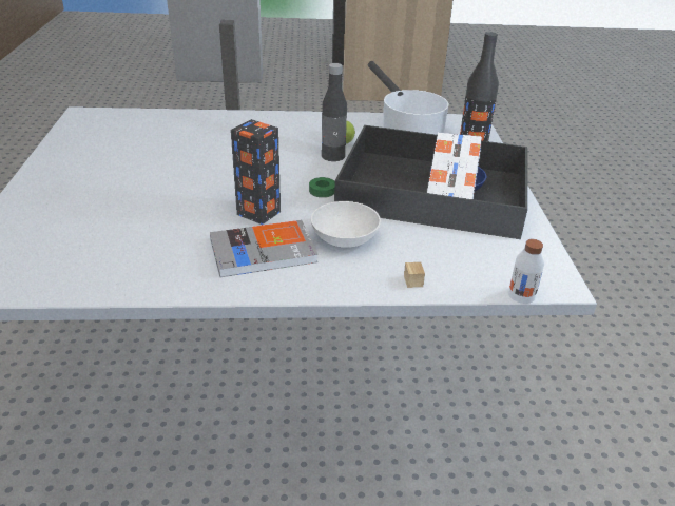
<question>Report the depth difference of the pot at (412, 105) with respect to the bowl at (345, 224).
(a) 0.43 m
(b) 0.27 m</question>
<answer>a</answer>
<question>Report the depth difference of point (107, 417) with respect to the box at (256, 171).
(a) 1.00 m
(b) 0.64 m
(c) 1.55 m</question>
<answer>b</answer>
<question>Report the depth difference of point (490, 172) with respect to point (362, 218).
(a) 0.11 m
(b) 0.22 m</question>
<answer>b</answer>
